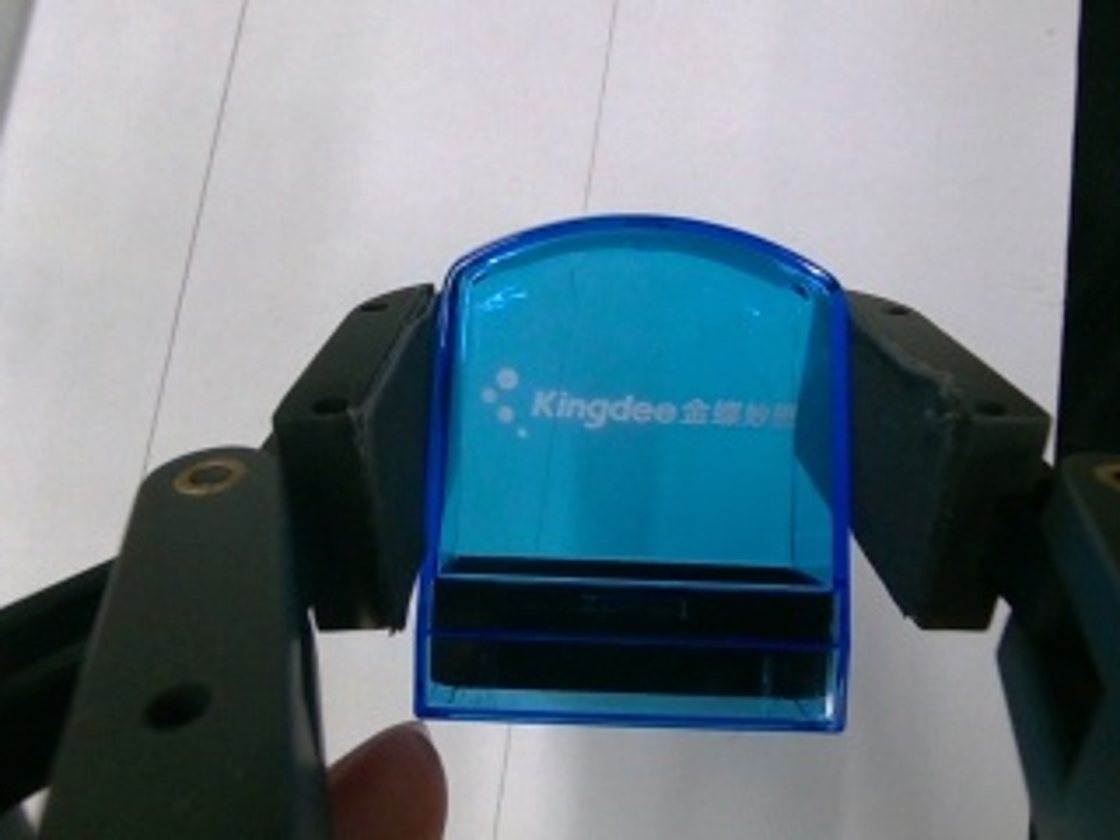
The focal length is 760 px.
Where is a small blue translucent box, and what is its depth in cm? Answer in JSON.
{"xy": [635, 582], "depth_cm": 8.2}
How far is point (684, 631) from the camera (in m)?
0.081
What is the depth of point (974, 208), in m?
0.178
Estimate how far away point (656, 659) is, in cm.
8.1
